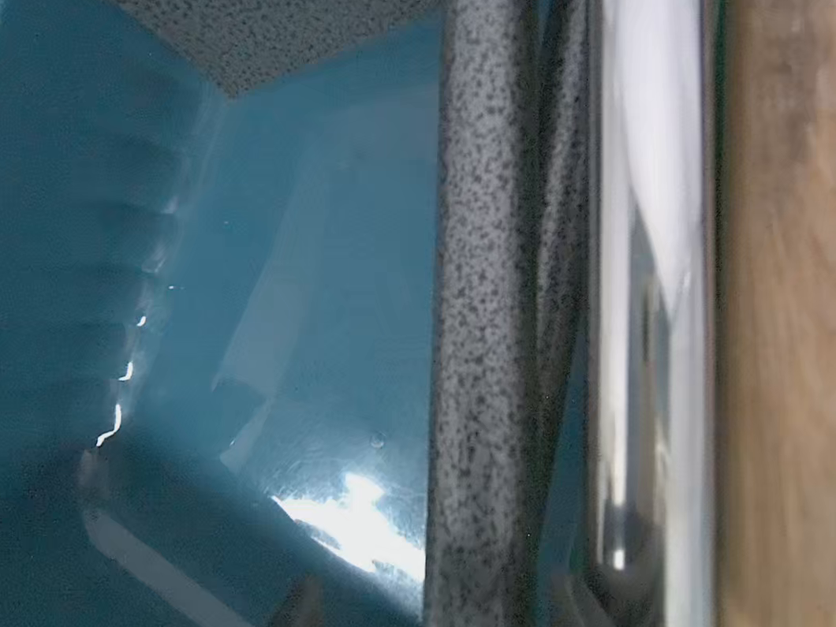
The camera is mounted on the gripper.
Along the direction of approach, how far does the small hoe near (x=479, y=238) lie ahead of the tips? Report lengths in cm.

2.9 cm

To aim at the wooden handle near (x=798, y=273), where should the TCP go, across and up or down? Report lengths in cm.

right by 6.1 cm, up by 4.8 cm

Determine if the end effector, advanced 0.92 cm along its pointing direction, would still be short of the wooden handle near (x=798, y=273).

yep

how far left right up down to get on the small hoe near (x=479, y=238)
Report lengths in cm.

right by 0.6 cm, up by 5.0 cm

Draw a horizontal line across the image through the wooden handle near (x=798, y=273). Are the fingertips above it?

nope

